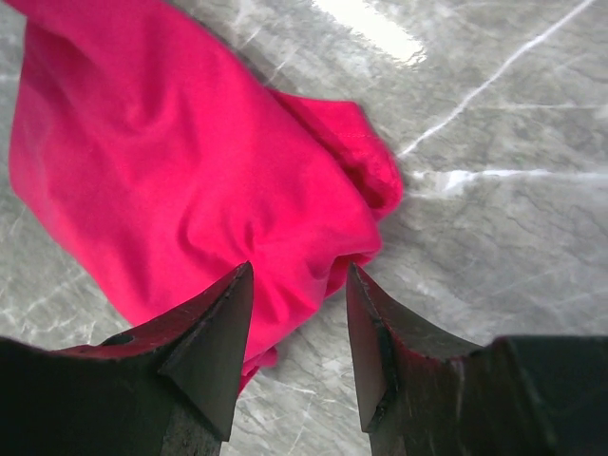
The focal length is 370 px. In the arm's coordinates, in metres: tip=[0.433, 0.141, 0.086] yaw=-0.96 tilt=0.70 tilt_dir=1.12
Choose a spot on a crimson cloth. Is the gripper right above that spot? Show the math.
Crimson cloth: pixel (169, 170)
Spot straight below the gripper: (328, 246)
Offset right in the image ≈ -0.104 m
Offset up in the image ≈ 0.030 m
Image right, in the arm's axes = (cos(yaw), sin(yaw)) = (cos(-0.96), sin(-0.96)) = (0.574, -0.819)
Image up, in the arm's axes = (-sin(yaw), cos(yaw)) = (0.819, 0.574)
Move = offset right × image right + offset up × image up = -0.104 × (0.574, -0.819) + 0.030 × (0.819, 0.574) = (-0.035, 0.102) m
Target = tip + move = (0.433, 0.141) + (-0.035, 0.102) = (0.398, 0.243) m
Length of the move = √((-0.035)² + 0.102²) = 0.108 m
Lined up (within 0.02 m)? 0.108 ≥ 0.02, so no
